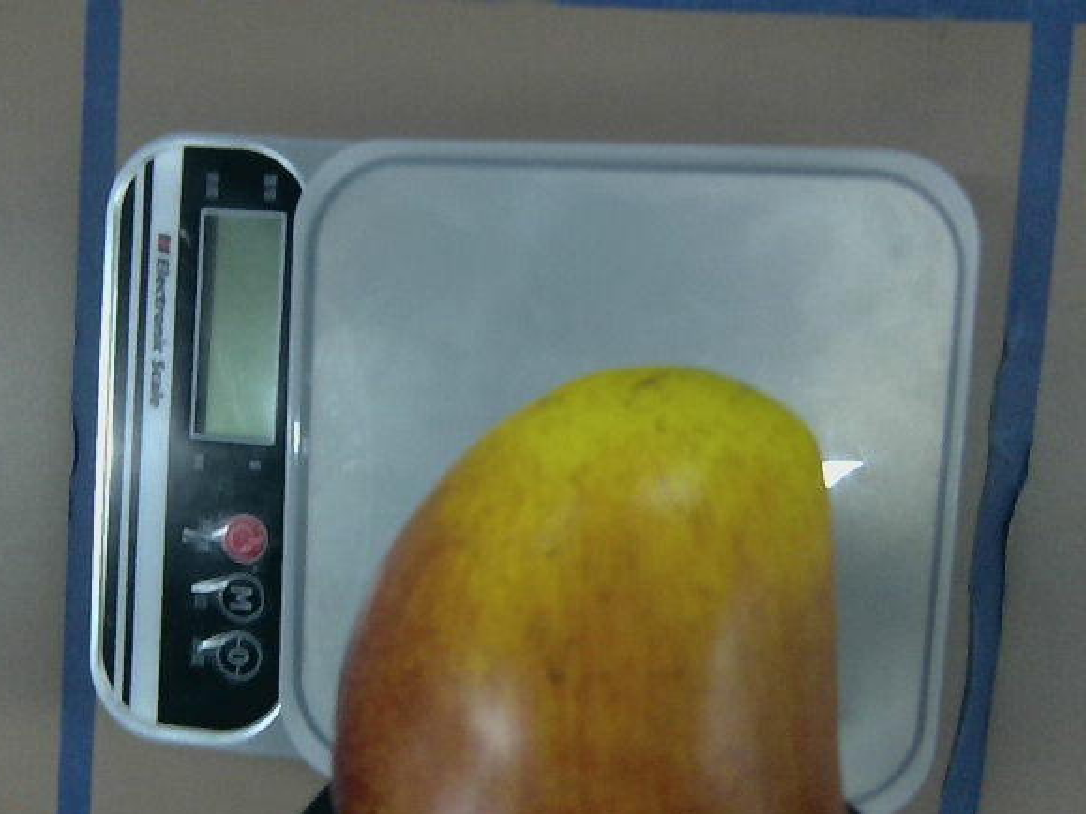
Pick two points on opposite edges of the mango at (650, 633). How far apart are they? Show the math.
Real size ≈ 7.6 cm
Opposite edges: (357, 633), (833, 633)
Size in pixels = 833 − 357 = 476 px
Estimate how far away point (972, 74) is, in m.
0.212
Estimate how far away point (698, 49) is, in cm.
21.5
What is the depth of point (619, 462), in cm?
13.4
